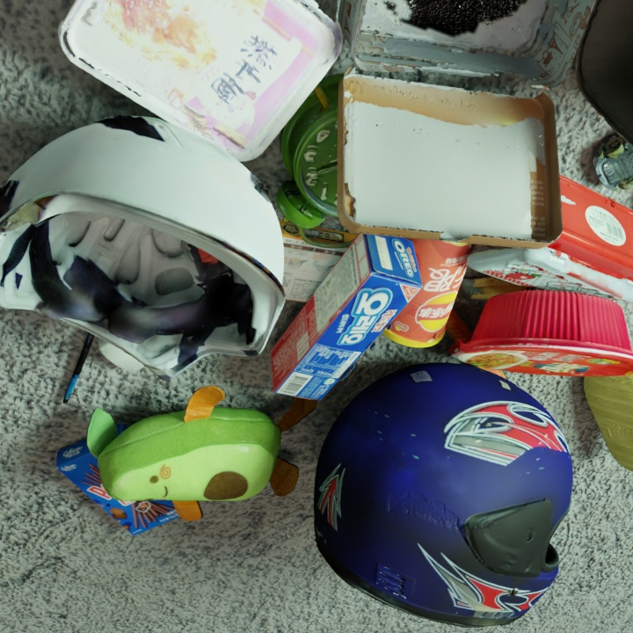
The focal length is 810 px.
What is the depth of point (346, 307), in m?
0.736
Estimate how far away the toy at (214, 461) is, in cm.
87.0
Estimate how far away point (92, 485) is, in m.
0.915
